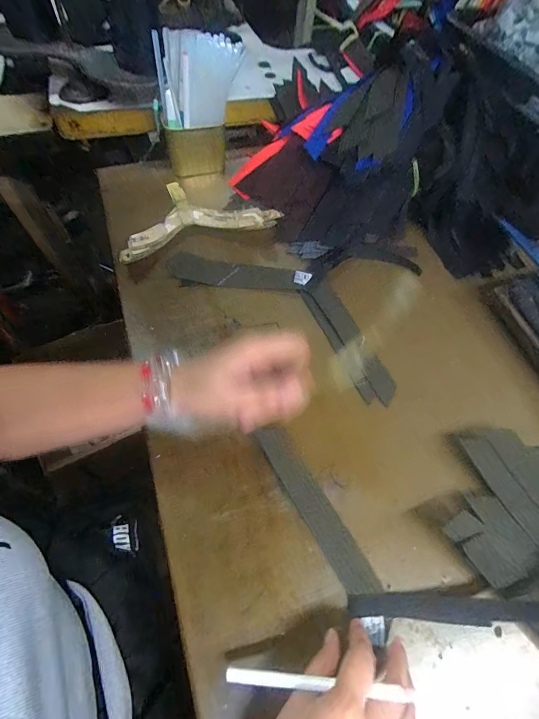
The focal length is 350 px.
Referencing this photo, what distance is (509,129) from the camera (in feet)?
1.602

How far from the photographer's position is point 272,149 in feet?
1.864

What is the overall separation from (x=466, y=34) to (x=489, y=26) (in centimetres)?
3.3

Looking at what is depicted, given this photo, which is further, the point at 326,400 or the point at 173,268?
the point at 173,268

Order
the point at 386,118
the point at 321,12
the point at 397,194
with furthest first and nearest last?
the point at 321,12
the point at 397,194
the point at 386,118

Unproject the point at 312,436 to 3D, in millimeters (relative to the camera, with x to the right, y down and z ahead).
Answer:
(48, 87, 389)

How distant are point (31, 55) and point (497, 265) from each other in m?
0.834

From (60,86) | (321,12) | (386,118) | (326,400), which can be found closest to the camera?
(326,400)

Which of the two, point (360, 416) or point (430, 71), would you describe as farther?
point (430, 71)

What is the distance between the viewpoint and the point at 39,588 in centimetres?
21.3

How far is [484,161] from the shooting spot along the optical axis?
1.682 ft

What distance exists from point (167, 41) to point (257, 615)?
0.740m

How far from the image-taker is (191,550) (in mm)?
335

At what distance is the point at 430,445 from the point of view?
0.400m

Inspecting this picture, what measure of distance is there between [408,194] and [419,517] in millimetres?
471

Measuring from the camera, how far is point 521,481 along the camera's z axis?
1.204 ft

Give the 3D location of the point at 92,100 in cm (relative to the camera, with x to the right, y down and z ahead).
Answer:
(-31.2, -45.6, 60.7)

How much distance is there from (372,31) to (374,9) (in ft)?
0.282

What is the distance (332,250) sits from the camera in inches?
21.10

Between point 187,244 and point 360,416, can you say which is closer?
point 360,416

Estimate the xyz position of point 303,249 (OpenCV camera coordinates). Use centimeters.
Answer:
(5.3, -17.3, 54.2)

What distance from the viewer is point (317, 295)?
19.51 inches

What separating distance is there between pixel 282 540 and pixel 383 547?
10.2 centimetres
